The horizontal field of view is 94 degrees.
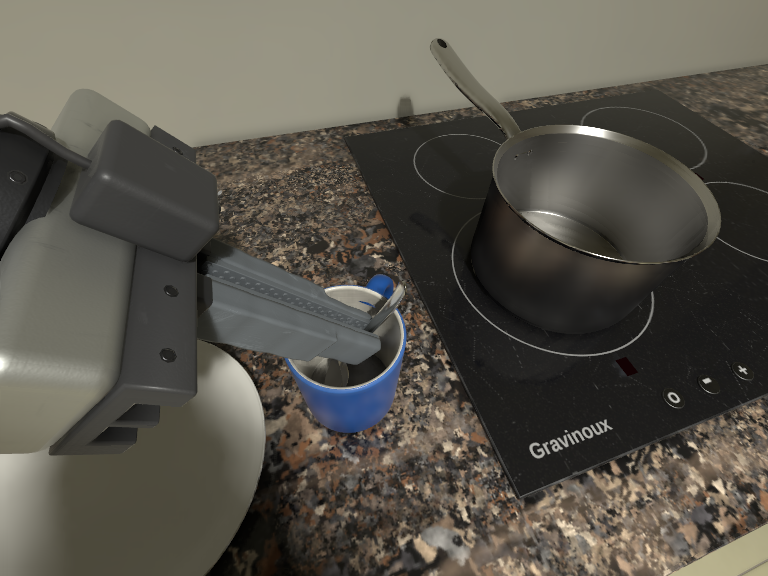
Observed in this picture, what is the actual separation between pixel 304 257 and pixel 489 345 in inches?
8.41

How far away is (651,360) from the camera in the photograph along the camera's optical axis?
12.88 inches

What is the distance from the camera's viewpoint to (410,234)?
16.30 inches

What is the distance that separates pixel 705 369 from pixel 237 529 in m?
0.402

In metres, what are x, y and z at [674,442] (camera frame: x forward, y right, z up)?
(0.291, 0.234, -0.125)

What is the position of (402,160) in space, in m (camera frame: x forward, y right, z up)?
(0.500, 0.026, 0.177)

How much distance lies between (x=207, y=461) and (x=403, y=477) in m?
0.145

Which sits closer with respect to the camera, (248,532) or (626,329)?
(248,532)

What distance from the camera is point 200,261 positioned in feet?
0.520

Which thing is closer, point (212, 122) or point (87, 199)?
point (87, 199)

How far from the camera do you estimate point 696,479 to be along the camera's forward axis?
27.5 centimetres

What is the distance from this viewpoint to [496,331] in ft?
1.117

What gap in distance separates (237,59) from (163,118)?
0.127m

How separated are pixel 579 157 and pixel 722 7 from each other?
22.28 inches

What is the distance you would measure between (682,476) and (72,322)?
15.07 inches

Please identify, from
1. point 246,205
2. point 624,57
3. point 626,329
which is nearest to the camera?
point 626,329

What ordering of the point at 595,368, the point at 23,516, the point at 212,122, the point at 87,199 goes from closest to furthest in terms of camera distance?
the point at 87,199 < the point at 23,516 < the point at 595,368 < the point at 212,122

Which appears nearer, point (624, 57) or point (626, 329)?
point (626, 329)

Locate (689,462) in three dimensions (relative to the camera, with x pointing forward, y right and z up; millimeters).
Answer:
(282, 239, -137)

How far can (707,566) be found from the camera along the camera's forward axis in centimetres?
95.6

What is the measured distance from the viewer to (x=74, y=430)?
10.2cm

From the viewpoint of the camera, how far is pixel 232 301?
0.153 meters

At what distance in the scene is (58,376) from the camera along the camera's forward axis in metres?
0.083
